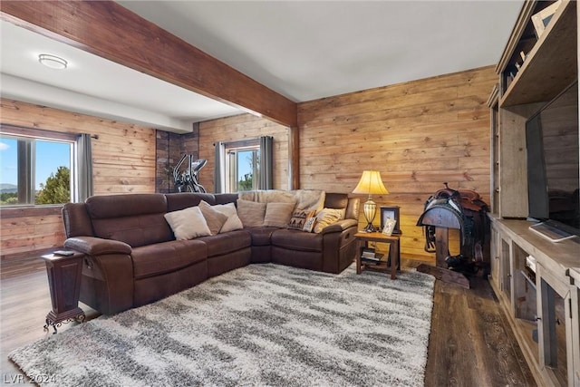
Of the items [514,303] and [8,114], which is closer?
[514,303]

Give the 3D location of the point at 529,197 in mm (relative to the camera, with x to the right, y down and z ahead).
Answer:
(1811, 27, 2018)

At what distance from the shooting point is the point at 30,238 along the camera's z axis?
13.8ft

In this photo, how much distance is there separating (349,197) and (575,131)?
2969 millimetres

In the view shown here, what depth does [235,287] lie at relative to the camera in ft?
8.77

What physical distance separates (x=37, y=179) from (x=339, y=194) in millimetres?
4998

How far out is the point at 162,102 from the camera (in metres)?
4.77

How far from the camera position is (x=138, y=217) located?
2.89 metres

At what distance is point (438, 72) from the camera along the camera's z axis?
355 cm

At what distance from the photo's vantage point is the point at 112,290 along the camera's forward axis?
2.08 meters

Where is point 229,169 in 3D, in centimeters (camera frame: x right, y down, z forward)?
(-133, -52, 591)

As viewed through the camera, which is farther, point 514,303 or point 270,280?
point 270,280

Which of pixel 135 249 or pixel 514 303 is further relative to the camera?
pixel 135 249

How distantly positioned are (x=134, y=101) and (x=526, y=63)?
524 cm

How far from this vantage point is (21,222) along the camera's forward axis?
4.14 metres

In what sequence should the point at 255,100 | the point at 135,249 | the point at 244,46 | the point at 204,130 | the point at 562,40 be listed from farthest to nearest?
the point at 204,130 → the point at 255,100 → the point at 244,46 → the point at 135,249 → the point at 562,40

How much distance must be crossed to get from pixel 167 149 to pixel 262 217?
3.66 meters

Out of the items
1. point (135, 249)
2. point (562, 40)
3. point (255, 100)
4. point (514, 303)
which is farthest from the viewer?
point (255, 100)

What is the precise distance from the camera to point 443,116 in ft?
11.8

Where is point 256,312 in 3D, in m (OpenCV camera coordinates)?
(-0.27, 0.96, 2.16)

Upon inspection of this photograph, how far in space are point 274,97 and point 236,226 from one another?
2097 mm

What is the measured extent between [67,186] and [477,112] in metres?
6.63

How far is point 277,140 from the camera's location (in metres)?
5.14
